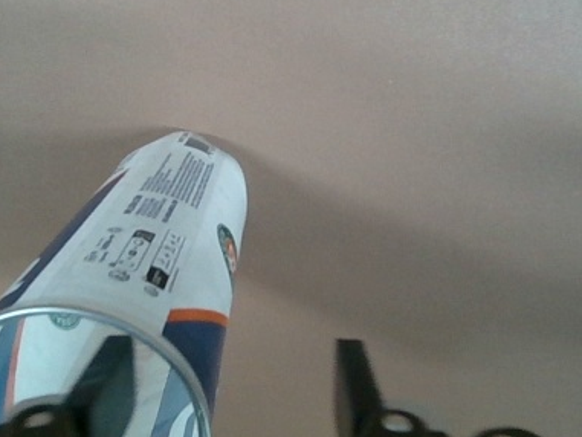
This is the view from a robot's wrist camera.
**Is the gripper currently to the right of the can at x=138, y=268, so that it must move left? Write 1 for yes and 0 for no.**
1

